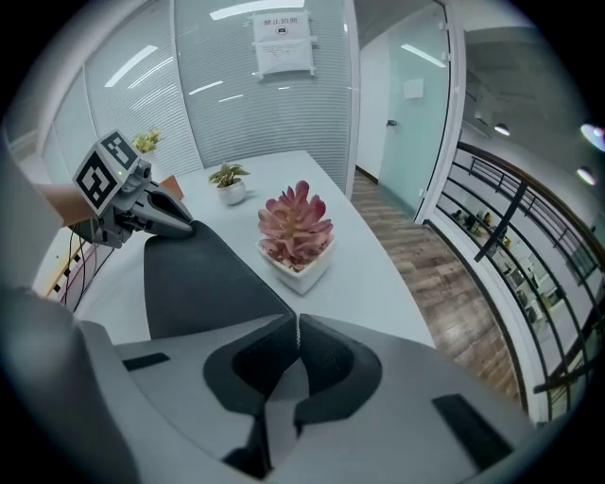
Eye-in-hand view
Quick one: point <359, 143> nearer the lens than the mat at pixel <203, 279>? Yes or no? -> no
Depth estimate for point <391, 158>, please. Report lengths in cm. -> 156 cm
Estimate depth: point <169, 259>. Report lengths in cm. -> 15 cm
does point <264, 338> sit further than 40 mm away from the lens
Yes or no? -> yes
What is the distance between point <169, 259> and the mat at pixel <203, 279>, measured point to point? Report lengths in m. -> 0.07 m
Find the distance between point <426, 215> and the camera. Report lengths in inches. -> 52 in
